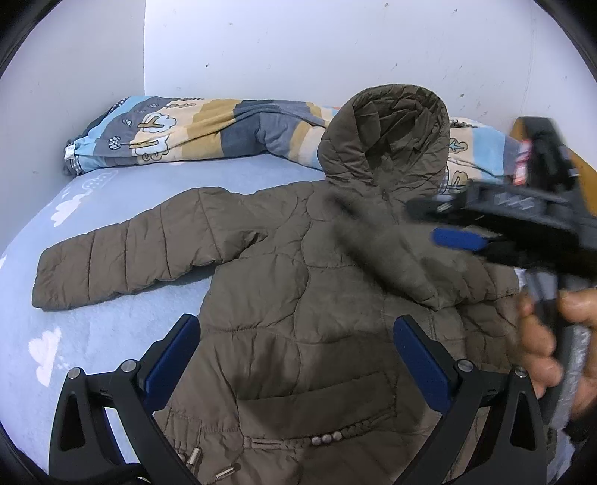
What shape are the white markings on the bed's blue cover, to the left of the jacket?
White hearts
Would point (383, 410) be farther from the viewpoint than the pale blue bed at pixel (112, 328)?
No
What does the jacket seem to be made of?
It seems to be made of padded, quilted fabric.
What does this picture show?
A hooded, dark olive-brown puffer jacket is spread out on a pale blue bed with a rolled patterned blanket behind it, while a hand holds a black gripper device at the right.
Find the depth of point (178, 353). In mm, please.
~80 mm
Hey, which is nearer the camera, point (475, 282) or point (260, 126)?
Point (475, 282)
